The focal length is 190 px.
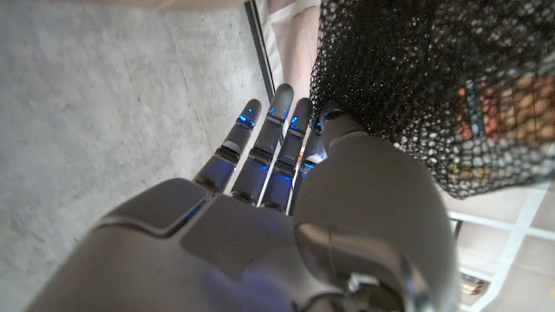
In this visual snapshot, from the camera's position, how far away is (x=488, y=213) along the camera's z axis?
427mm

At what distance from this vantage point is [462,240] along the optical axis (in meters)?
0.484

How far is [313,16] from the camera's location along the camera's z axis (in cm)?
40.9

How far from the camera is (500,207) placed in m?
0.411

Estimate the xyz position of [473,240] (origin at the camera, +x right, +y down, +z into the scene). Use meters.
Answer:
(0.469, 0.176, 0.471)

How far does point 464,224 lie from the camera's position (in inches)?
18.30

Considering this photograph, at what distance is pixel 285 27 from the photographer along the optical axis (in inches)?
17.41

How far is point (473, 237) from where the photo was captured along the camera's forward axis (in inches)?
18.39

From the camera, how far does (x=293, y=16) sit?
1.394 feet

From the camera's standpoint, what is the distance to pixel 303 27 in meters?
0.427
